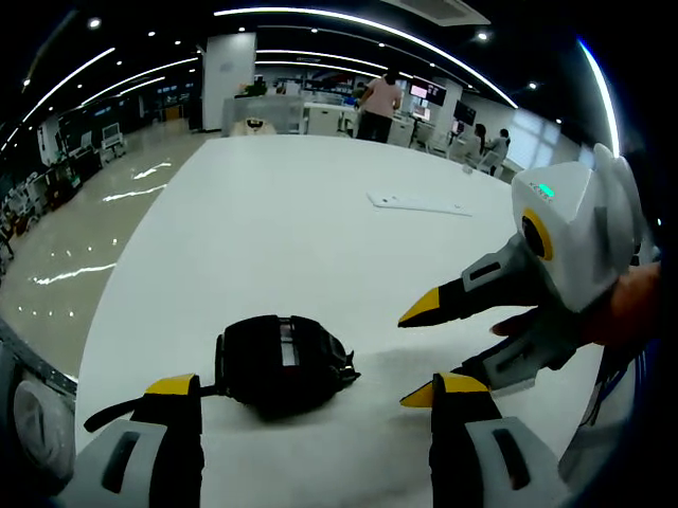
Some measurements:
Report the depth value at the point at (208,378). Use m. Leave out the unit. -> 0.166
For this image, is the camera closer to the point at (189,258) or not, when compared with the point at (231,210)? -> yes
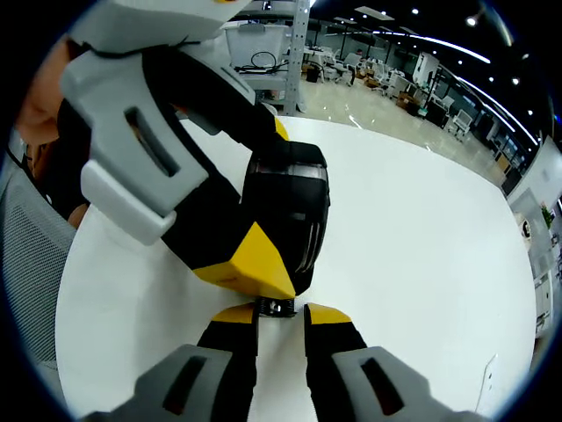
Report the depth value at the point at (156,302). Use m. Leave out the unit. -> 0.115
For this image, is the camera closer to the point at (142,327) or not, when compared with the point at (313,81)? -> yes
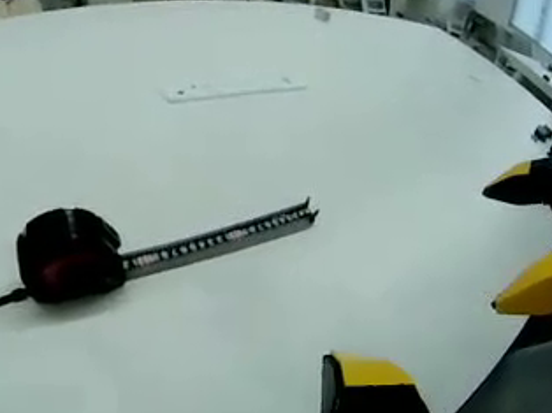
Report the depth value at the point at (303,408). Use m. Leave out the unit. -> 0.290
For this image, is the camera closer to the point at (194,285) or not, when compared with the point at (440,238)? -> yes
